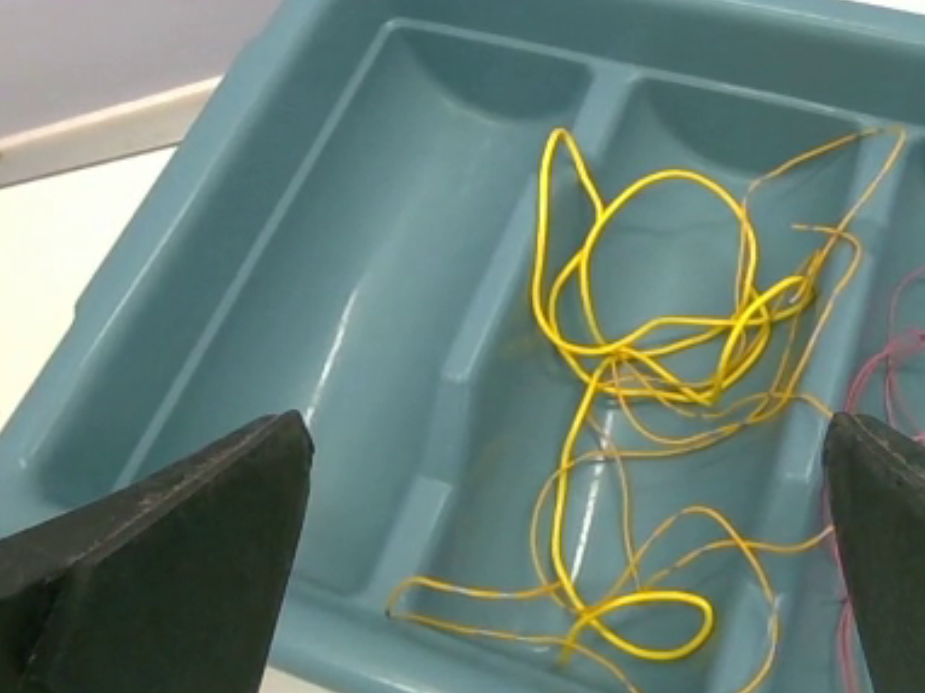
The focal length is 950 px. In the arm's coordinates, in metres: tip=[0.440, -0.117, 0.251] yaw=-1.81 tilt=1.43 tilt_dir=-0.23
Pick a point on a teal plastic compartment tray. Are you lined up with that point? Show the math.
Teal plastic compartment tray: pixel (323, 260)
Where the gripper would land if lowered straight down: (639, 681)
Error right in the image ≈ -0.132 m
Error up in the image ≈ 0.175 m
Image right, in the arm's axes = (cos(yaw), sin(yaw)) = (cos(-1.81), sin(-1.81)) = (-0.237, -0.972)
Image up, in the arm's axes = (-sin(yaw), cos(yaw)) = (0.972, -0.237)
Move = error right × image right + error up × image up = -0.132 × (-0.237, -0.972) + 0.175 × (0.972, -0.237) = (0.201, 0.087) m
New position = tip + move = (0.440, -0.117) + (0.201, 0.087) = (0.641, -0.030) m
Distance to move = √(0.201² + 0.087²) = 0.219 m
Lined up (within 0.02 m)? 0.219 ≥ 0.02, so no
